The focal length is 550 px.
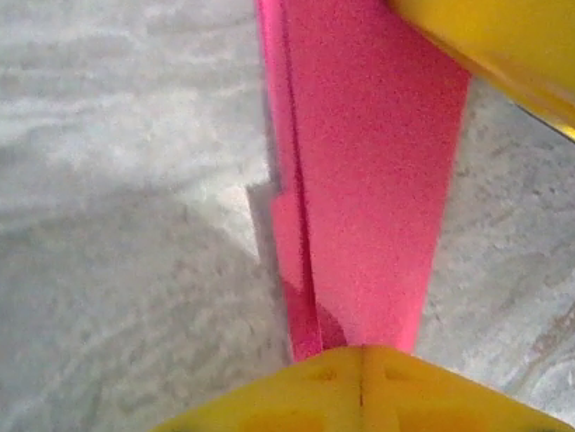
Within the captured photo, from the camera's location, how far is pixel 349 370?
0.266ft

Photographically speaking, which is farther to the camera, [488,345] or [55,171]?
[488,345]

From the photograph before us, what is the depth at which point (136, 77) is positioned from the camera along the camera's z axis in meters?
0.07

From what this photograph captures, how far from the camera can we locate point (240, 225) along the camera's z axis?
0.08 m

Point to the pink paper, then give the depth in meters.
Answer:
[356, 114], 0.085 meters

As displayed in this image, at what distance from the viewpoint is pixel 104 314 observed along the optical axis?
0.244 ft

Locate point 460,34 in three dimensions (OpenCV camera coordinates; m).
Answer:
(0.022, -0.024, 0.068)

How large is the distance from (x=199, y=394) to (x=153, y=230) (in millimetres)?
29

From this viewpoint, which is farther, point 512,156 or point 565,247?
point 565,247

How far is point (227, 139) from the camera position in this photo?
7.6 cm

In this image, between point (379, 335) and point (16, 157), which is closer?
point (16, 157)

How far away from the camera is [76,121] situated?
6.4cm

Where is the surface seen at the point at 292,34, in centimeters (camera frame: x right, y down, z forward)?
(0.1, -2.5, 7.4)

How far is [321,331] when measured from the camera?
3.74 inches

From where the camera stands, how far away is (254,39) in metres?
0.07

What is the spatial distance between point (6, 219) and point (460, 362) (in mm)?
102

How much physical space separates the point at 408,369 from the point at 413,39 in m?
0.05
